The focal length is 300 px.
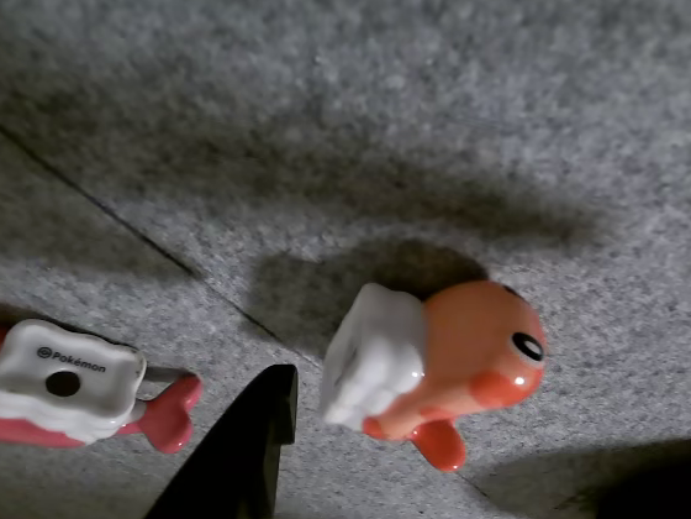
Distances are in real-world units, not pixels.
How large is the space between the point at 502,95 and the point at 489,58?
0.038 ft

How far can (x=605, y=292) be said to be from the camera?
5.25 inches

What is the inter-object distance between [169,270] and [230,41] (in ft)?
0.300

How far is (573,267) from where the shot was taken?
12.7cm

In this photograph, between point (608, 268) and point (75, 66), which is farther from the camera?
point (608, 268)

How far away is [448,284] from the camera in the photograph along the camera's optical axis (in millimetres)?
131

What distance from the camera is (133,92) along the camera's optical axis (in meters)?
0.091

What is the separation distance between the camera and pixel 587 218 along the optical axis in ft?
0.377

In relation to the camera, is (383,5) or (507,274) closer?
(383,5)

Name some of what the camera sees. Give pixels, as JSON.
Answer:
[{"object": "shrimp sushi", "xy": [436, 367]}]

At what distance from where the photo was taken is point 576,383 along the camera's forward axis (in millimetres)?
166

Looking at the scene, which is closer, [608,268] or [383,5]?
[383,5]

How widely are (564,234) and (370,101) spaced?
88mm

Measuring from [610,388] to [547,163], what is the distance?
0.139 m

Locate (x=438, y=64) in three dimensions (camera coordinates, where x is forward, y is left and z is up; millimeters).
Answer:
(89, -27, 57)

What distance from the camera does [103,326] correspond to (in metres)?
0.148

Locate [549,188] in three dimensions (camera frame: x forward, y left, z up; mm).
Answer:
(109, -71, 25)

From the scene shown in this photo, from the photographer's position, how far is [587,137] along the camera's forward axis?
100 mm
